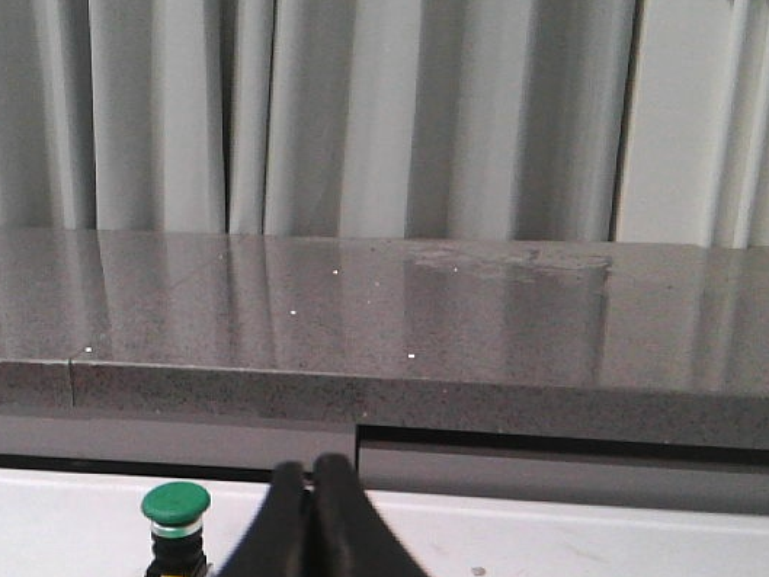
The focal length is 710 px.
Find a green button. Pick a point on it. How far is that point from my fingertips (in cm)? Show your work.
Where the fingertips would meet: pixel (323, 513), depth ≈ 11.7 cm
Green button: pixel (175, 502), depth ≈ 40.1 cm
Forward = object depth − fingertip depth = 40.1 − 11.7 = 28.4 cm
Right of the fingertips ≈ -7.6 cm
Down from the fingertips ≈ 7.1 cm
Total distance = √(forward² + right² + down²) = √(28.4² + (-7.6)² + 7.1²) = 30.2 cm
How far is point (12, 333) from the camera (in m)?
0.622
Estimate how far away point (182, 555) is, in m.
0.400
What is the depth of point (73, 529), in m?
0.510
